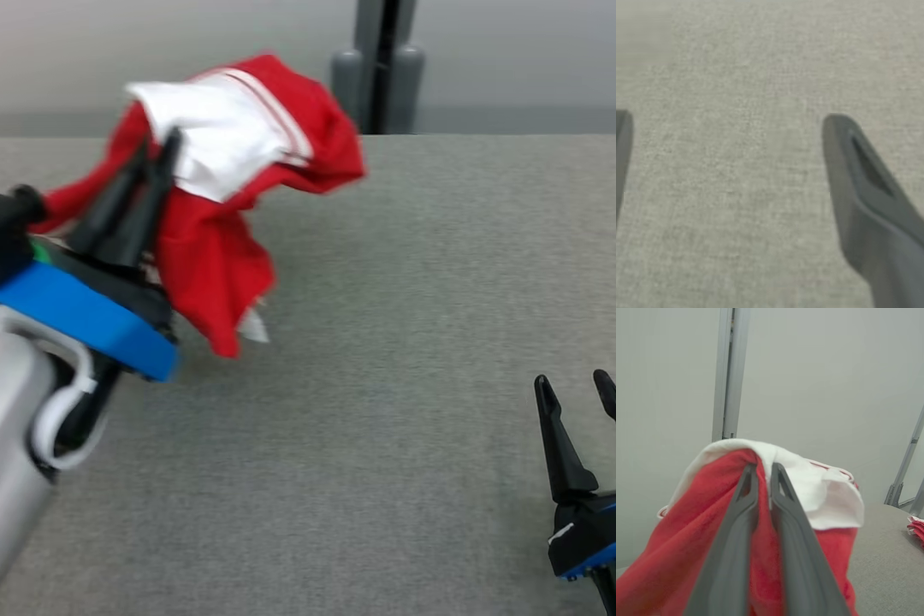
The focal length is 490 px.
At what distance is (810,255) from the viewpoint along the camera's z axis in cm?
16.9

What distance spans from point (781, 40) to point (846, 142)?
187mm

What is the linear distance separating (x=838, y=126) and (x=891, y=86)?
134 millimetres

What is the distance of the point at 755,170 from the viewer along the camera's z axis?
200mm

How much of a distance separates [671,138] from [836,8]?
0.15 meters

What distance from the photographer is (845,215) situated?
0.298 ft

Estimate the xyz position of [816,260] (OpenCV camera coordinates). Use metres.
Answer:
(0.015, 0.035, 0.167)

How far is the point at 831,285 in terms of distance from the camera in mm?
160

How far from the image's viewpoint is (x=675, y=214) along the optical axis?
188 mm

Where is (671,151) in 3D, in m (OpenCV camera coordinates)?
(-0.044, -0.002, 0.214)

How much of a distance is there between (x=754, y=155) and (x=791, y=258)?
0.171 ft

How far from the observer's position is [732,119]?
226 millimetres

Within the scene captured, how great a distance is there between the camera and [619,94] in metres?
0.25

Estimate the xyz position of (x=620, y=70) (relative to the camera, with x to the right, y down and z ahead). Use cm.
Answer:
(-8.6, -4.9, 27.1)

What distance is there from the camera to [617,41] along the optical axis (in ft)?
0.98

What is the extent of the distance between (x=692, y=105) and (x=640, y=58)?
2.61 inches

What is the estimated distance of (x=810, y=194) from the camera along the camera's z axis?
0.19 m
